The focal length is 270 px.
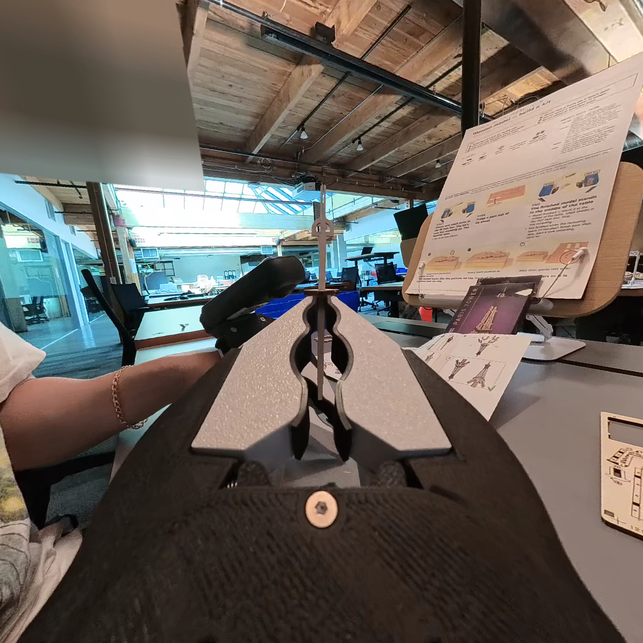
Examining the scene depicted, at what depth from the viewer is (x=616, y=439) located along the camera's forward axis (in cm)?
23.6

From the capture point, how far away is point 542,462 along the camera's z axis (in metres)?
0.218

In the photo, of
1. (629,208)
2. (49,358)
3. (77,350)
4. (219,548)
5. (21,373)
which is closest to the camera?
(219,548)

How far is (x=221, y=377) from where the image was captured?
83 mm

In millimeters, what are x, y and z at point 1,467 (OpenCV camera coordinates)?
(-249, 114, 210)

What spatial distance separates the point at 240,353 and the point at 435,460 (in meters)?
0.065

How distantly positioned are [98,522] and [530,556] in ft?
0.259

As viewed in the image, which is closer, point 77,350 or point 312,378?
point 312,378

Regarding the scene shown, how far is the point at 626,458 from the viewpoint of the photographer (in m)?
0.212

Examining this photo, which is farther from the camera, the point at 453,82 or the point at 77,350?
the point at 77,350

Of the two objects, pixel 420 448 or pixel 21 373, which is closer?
pixel 420 448

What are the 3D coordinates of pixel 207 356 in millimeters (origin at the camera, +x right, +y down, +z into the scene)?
(-122, 37, 288)

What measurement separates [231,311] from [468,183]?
589 millimetres

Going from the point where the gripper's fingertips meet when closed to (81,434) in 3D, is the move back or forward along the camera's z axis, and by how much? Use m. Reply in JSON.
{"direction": "forward", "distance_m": 0.141}

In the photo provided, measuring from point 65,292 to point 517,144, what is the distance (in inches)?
266.46

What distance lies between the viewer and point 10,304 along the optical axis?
4027 millimetres

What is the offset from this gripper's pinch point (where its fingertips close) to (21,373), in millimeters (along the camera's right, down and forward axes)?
(-332, 72, 146)

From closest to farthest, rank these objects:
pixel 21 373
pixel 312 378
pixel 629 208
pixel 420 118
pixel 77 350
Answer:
pixel 312 378 → pixel 21 373 → pixel 629 208 → pixel 77 350 → pixel 420 118

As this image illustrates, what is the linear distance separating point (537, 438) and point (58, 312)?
22.221ft

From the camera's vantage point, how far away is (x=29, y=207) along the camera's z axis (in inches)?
173.58

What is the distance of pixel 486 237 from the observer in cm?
49.8

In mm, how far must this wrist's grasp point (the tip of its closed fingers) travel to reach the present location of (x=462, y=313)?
360

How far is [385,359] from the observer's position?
3.54 inches

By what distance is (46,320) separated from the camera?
4.678m

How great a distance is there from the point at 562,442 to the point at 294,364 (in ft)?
0.932

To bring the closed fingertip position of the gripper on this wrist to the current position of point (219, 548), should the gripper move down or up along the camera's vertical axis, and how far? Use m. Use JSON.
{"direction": "down", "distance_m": 0.052}

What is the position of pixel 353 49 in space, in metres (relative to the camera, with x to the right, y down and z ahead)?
(0.372, -3.137, 3.106)
